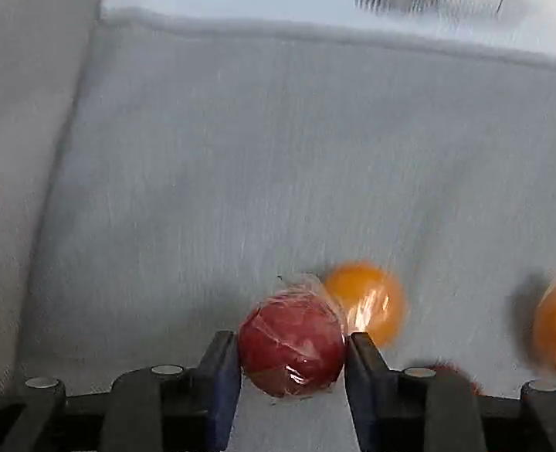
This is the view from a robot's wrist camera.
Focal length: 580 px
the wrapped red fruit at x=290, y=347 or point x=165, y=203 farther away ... point x=165, y=203
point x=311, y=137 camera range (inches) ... 11.3
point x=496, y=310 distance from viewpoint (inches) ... 9.6
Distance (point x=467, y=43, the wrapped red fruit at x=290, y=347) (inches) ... 10.4
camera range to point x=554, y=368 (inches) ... 9.0
